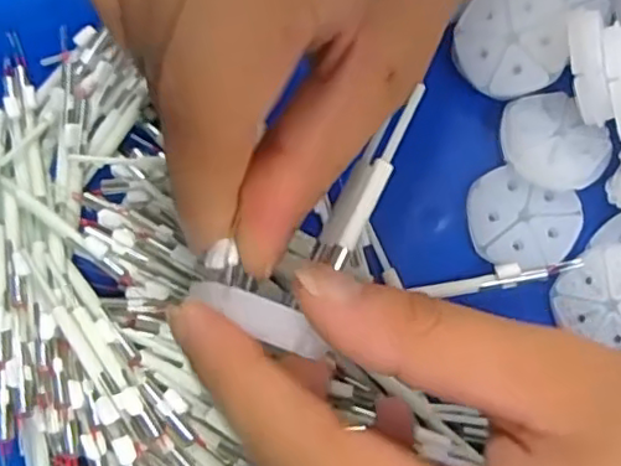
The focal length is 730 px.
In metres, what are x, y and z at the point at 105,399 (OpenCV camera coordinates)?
(-0.060, 0.049, 0.215)

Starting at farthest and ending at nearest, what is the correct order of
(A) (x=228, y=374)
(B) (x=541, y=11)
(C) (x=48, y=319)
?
(B) (x=541, y=11)
(C) (x=48, y=319)
(A) (x=228, y=374)

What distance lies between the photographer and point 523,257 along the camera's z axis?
0.814 ft

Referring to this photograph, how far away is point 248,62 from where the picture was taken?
0.483 feet

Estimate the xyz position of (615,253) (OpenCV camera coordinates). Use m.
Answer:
(0.100, 0.007, 0.239)

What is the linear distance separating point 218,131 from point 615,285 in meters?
0.149

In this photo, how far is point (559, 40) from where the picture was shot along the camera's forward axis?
24.6 cm

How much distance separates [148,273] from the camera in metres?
0.239

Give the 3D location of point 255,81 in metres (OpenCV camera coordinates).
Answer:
(-0.011, -0.031, 0.149)

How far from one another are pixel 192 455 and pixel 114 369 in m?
0.035

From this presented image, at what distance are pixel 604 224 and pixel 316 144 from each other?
0.124 metres

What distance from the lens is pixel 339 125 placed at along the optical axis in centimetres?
17.7

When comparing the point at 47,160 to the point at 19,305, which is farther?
the point at 47,160

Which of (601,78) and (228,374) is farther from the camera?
(601,78)

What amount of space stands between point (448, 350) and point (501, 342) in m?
0.012

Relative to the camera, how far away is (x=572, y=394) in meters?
0.152

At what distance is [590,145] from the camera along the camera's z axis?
0.250m

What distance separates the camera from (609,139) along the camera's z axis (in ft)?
0.824

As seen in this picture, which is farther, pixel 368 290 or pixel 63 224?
pixel 63 224

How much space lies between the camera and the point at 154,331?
23.5 cm

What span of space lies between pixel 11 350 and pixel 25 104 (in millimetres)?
86

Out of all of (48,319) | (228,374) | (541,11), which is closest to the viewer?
(228,374)

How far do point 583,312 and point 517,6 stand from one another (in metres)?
0.106
